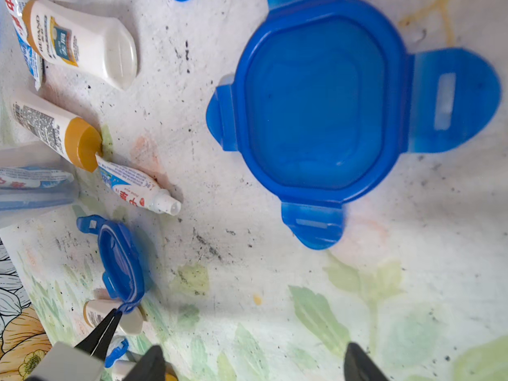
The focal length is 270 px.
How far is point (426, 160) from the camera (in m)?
0.114
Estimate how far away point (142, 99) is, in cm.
20.5
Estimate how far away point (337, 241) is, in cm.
14.6
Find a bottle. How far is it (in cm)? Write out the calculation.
Pixel: (86, 42)
Opposite edges: (70, 66), (90, 15)
Span in the image = sqrt((90 - 70)^2 + (66 - 15)^2) = 55 px
Physical span ≈ 3.6 cm
Depth = focal length * physical span / span in the image = 270 * 3.6 / 55 = 17.7 cm
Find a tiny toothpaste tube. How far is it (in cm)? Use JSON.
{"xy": [133, 185], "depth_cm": 22.2}
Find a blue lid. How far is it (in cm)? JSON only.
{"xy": [332, 101], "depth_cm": 12.3}
